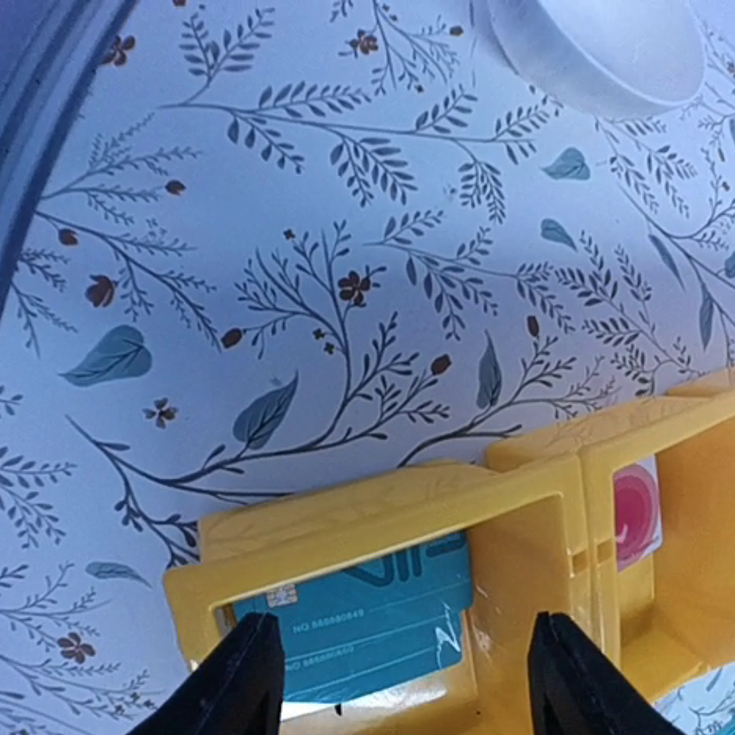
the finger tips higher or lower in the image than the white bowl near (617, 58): Lower.
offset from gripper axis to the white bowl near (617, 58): 10.8 centimeters to the right, 13.3 centimeters up.
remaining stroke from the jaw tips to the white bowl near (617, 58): 21.1 centimeters.
